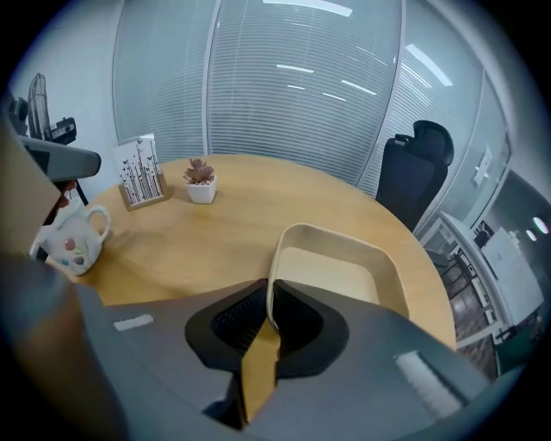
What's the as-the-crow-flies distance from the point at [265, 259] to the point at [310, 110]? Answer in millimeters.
~782 mm
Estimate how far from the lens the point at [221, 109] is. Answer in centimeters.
~60.2 cm
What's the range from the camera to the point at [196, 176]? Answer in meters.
~0.210 m
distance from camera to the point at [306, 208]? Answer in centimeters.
~28.7 cm
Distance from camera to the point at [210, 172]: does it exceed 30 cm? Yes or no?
no
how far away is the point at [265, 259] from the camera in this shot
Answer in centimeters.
~17.1 cm
